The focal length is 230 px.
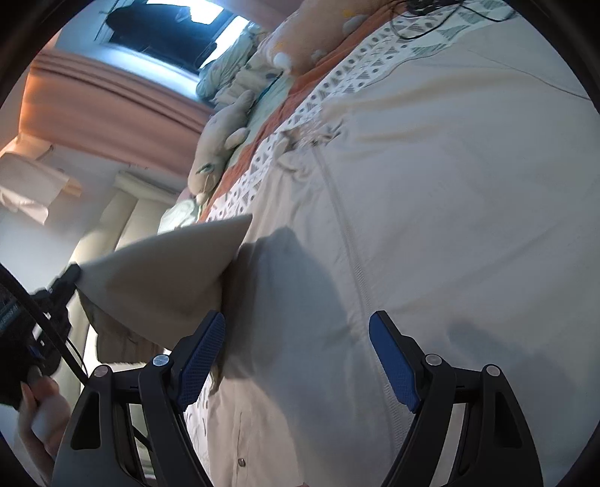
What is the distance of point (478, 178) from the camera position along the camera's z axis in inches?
5.68

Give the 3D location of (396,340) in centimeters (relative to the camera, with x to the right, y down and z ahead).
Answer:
(4.1, 3.5, 8.9)

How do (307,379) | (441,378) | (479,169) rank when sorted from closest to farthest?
1. (441,378)
2. (479,169)
3. (307,379)

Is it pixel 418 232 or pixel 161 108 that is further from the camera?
pixel 161 108

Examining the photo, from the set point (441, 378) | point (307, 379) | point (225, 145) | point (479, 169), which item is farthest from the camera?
point (225, 145)

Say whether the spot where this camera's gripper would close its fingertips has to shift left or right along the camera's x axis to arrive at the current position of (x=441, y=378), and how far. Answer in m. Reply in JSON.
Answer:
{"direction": "right", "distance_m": 0.049}

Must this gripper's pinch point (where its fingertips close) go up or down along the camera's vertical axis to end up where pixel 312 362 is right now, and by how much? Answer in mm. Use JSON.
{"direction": "down", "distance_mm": 66}

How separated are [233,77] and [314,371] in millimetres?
1497

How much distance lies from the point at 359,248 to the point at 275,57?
79.1cm

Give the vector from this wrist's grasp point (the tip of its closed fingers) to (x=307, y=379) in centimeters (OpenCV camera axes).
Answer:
(0.9, 8.3, 8.2)

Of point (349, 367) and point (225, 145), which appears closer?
point (349, 367)

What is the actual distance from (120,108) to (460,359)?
1.742 metres

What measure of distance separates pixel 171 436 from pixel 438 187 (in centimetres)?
22.7

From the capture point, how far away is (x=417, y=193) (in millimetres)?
189

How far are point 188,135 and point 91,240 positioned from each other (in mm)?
870

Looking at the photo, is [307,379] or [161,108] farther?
[161,108]

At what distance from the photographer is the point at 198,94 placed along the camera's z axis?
1174 millimetres

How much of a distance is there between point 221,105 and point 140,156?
2.007 feet

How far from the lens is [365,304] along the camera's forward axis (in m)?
0.196

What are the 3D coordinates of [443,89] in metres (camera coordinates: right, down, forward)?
(0.168, -0.192, 0.189)

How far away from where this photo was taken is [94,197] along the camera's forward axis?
3.734 ft

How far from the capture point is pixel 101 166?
3.867 ft

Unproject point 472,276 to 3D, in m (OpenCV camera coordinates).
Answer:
(0.117, 0.014, 0.130)

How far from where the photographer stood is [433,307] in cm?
14.7

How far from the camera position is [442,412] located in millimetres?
50

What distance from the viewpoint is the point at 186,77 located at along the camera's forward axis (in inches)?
48.49

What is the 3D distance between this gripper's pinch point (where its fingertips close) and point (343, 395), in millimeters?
101
